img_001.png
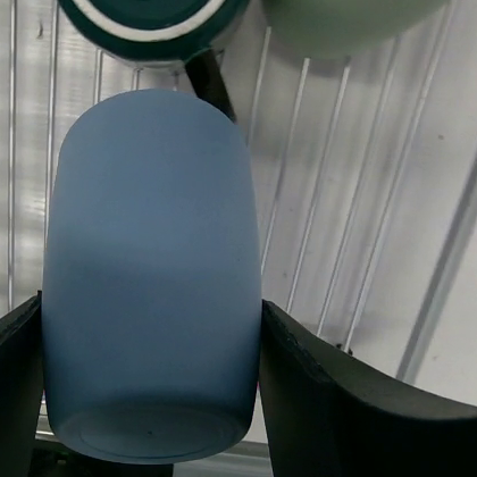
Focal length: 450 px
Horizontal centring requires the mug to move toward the right.
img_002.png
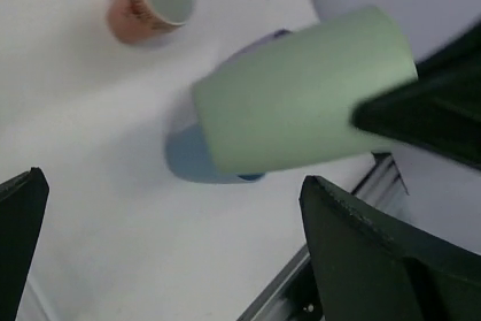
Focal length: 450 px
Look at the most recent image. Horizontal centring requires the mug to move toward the right.
